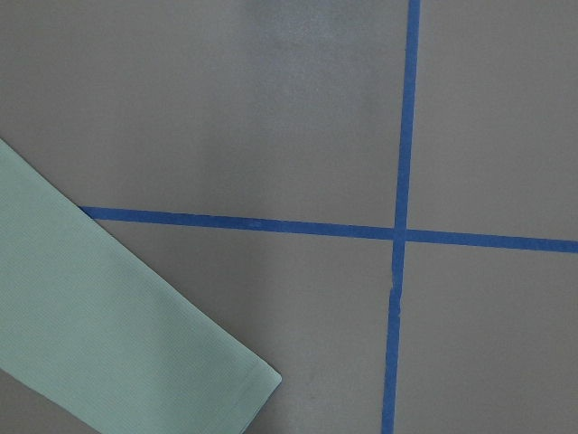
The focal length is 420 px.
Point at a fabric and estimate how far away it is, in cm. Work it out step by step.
Pixel: (99, 334)
Endpoints: (34, 389), (141, 262)
Size in pixels = √((141 − 34)² + (389 − 262)²) = 166 px
Physical size ≈ 13.6 cm
Distance from the camera = focal length × physical size / size in pixels = 420 × 13.6 / 166 = 34.4 cm
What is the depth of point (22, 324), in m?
0.345
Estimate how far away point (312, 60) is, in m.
0.355
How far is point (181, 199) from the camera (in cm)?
35.0
